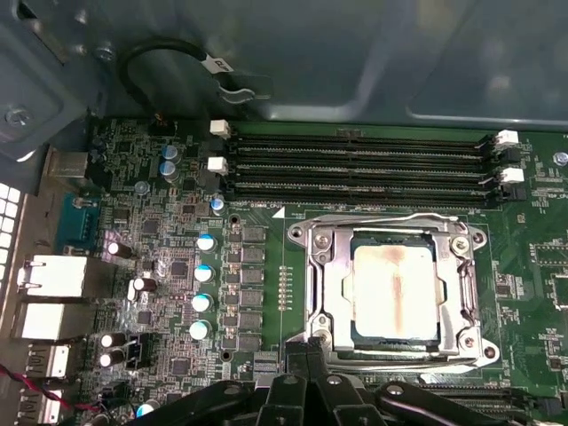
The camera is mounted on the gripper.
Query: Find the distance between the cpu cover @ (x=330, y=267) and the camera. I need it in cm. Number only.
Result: 17.1
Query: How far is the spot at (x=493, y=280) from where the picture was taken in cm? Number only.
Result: 17.7
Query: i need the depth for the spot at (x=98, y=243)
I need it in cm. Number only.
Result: 17.6
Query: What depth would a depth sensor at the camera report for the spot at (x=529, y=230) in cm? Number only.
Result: 18.3
